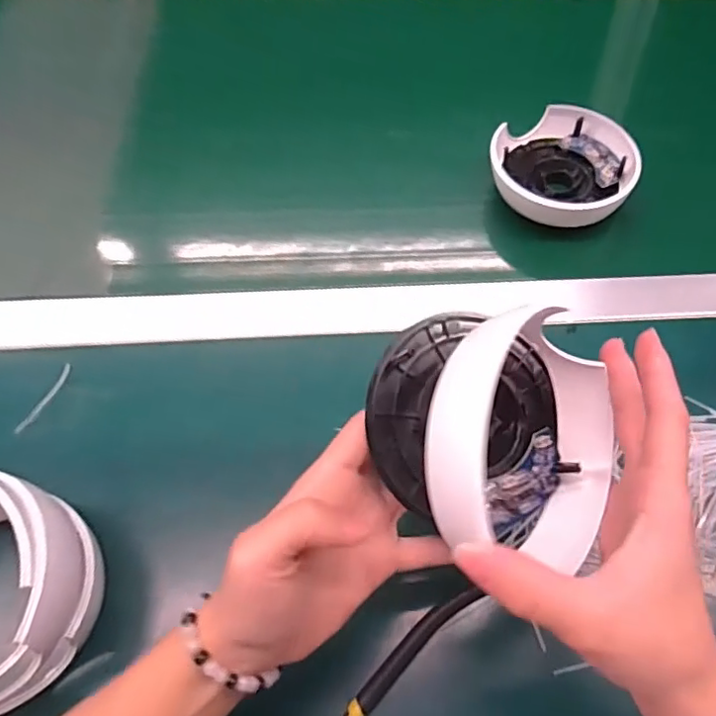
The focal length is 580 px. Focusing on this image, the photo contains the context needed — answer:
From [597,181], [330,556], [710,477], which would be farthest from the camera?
[597,181]

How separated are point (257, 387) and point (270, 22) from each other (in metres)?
0.460

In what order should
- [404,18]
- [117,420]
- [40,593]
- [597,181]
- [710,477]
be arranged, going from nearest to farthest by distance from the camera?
[40,593] < [710,477] < [117,420] < [597,181] < [404,18]

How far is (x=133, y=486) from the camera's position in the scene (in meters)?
0.381

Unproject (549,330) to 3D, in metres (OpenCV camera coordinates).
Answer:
(0.147, -0.020, 0.418)

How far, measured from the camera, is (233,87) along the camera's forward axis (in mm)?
668

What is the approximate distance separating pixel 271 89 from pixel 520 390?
0.545 metres

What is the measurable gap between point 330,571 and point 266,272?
279mm

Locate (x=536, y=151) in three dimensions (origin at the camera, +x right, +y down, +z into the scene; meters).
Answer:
(0.160, -0.178, 0.494)

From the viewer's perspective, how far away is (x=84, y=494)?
37.9 cm

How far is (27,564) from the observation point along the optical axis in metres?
0.293

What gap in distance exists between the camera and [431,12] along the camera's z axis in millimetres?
721

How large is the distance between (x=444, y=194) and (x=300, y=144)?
161 mm

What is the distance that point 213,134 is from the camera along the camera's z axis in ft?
2.022

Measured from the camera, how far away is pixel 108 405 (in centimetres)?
41.0

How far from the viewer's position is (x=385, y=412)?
25.7cm

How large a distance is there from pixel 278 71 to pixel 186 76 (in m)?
0.106

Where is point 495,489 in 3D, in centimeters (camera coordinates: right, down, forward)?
(6.6, 6.1, 25.7)

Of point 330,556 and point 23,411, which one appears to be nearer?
point 330,556

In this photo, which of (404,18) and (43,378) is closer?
(43,378)

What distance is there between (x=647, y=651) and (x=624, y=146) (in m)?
0.419

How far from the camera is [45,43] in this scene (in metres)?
0.641

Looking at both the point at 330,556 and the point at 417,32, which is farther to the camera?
the point at 417,32
